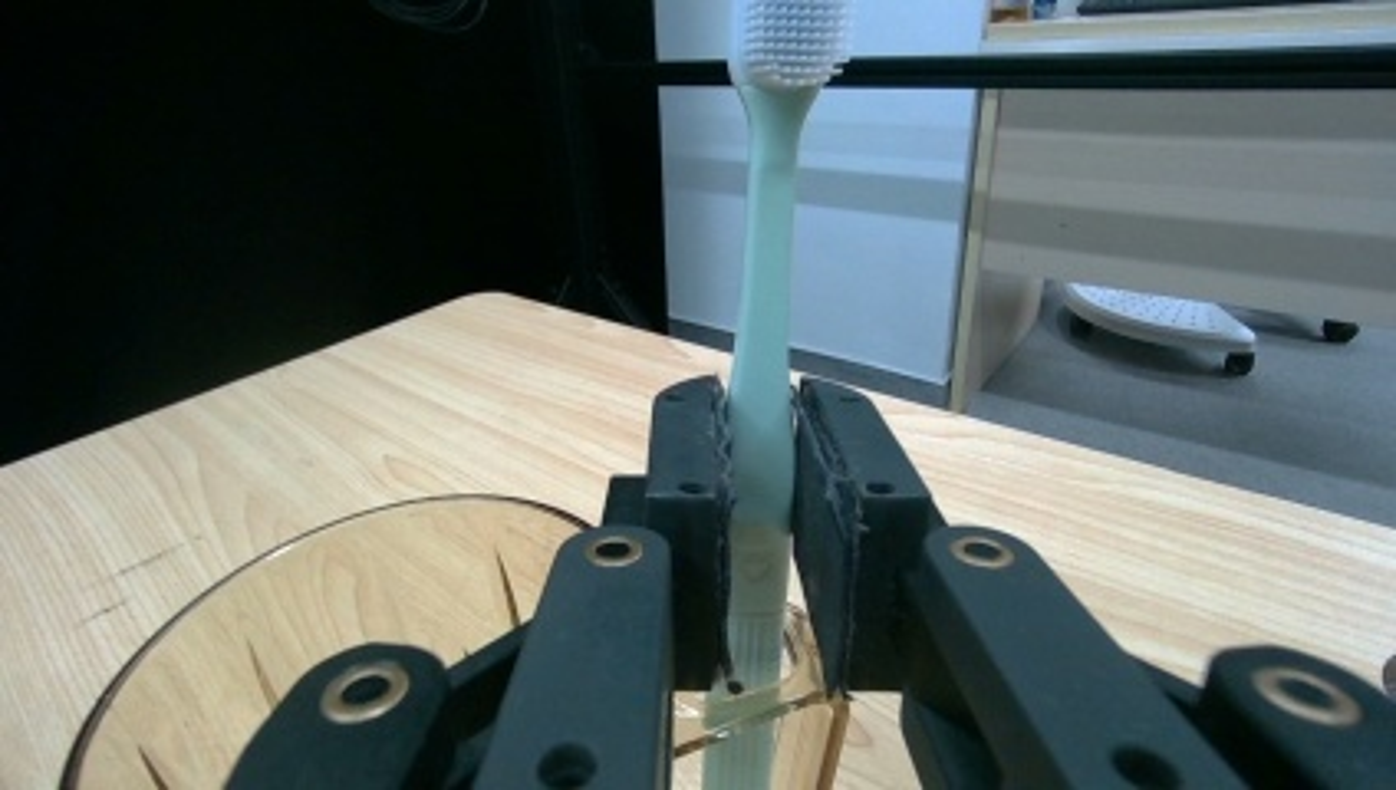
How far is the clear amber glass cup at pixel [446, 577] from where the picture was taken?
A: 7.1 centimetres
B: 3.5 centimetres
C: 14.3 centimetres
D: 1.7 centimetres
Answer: C
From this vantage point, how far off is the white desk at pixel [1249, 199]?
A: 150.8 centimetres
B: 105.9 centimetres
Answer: B
